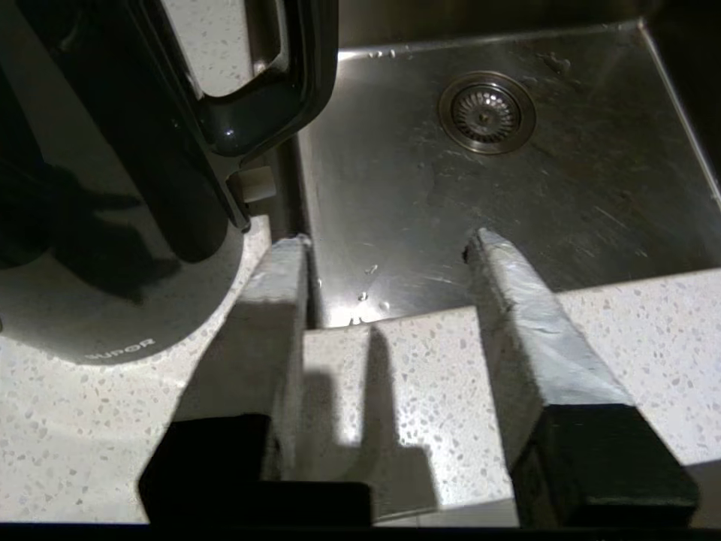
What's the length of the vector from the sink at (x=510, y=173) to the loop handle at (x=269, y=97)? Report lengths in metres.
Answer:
Approx. 0.424 m.
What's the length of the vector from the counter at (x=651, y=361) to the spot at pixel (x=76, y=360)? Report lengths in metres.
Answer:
Approx. 0.313 m.
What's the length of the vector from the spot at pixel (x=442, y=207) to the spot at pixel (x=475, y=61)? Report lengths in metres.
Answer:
Approx. 0.199 m.
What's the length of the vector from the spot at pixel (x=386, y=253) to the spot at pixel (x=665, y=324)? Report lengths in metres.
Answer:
Approx. 0.284 m.
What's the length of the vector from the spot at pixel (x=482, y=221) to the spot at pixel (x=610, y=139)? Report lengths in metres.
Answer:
Approx. 0.193 m.
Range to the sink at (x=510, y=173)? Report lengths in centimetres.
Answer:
Approx. 55.8 cm.
